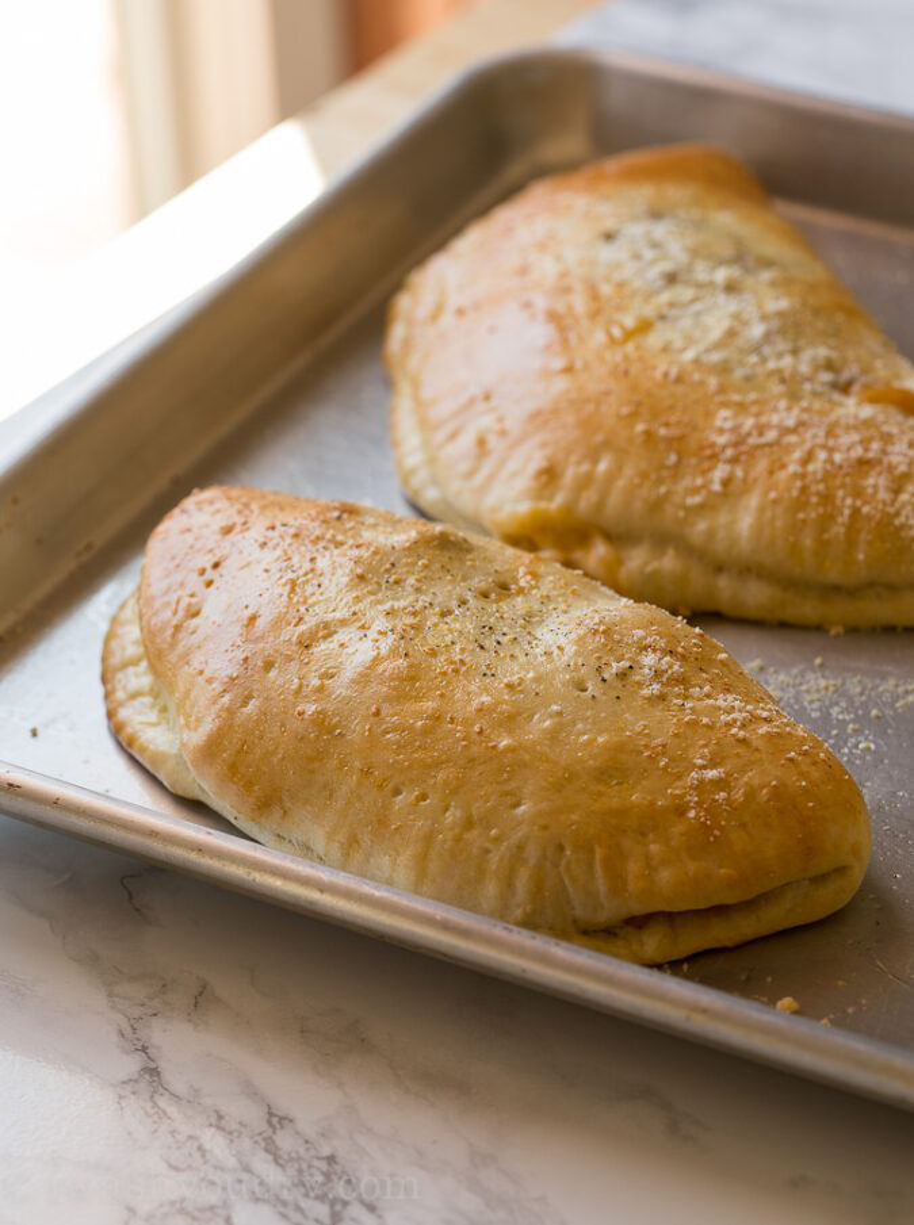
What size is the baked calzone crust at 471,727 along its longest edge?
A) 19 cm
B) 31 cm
A) 19 cm
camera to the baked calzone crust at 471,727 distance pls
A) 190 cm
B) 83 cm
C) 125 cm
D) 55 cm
D) 55 cm
